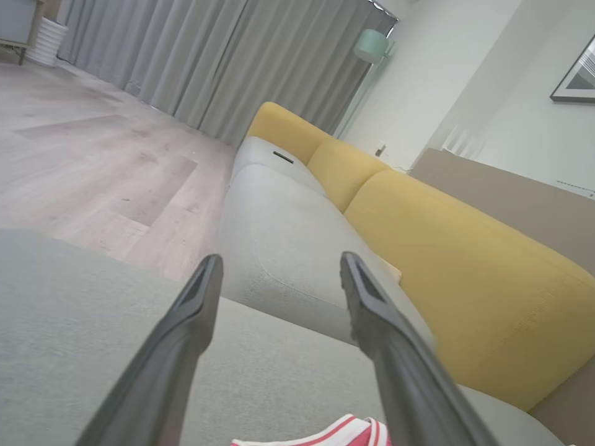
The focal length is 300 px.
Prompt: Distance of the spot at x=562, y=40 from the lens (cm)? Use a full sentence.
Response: Along the camera's viewing axis, the spot at x=562, y=40 is 169.9 cm out.

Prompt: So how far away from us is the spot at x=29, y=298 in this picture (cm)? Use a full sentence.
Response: Along the camera's viewing axis, the spot at x=29, y=298 is 25.1 cm out.

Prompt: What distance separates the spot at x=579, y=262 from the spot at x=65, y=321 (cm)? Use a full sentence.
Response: Measured point to point, the spot at x=579, y=262 and the spot at x=65, y=321 are 124.9 cm apart.

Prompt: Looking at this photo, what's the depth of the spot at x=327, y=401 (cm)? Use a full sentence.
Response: The depth of the spot at x=327, y=401 is 32.3 cm.

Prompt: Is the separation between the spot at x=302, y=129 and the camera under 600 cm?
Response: yes

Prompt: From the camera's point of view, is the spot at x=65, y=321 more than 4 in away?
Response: yes

